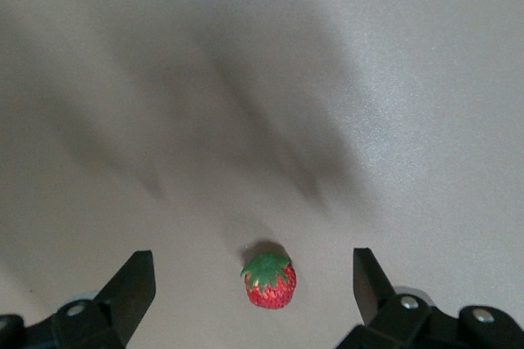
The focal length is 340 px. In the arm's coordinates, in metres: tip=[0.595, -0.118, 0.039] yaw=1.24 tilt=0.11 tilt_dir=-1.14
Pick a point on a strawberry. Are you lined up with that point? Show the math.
Strawberry: pixel (270, 280)
Where the gripper would land: (263, 229)
Gap right in the picture ~ 0.005 m
Gap up in the picture ~ -0.021 m
Picture right, in the arm's axes = (cos(yaw), sin(yaw)) = (cos(1.24), sin(1.24)) = (0.325, 0.946)
Picture up, in the arm's axes = (-sin(yaw), cos(yaw)) = (-0.946, 0.325)
Move = gap right * picture right + gap up * picture up = 0.005 * (0.325, 0.946) + (-0.021) * (-0.946, 0.325) = (0.021, -0.002) m
Target = tip + move = (0.595, -0.118) + (0.021, -0.002) = (0.616, -0.120) m
Length of the move = sqrt(0.021**2 + (-0.002)**2) = 0.021 m
Lined up (within 0.02 m)? 0.021 >= 0.02, so no
